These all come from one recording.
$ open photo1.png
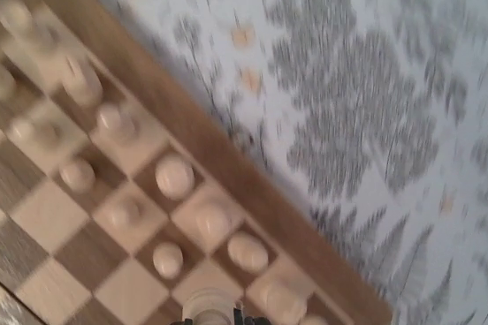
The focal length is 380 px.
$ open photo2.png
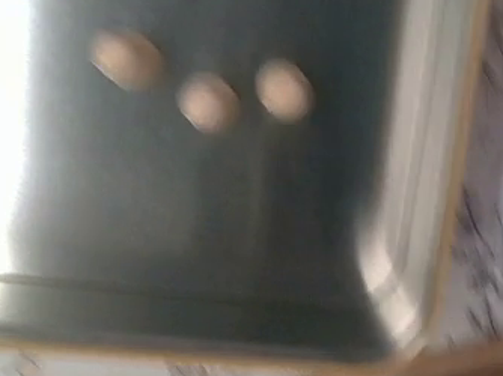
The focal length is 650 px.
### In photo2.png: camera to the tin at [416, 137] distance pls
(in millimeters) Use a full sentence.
The tin at [416, 137] lies at roughly 215 mm from the camera.

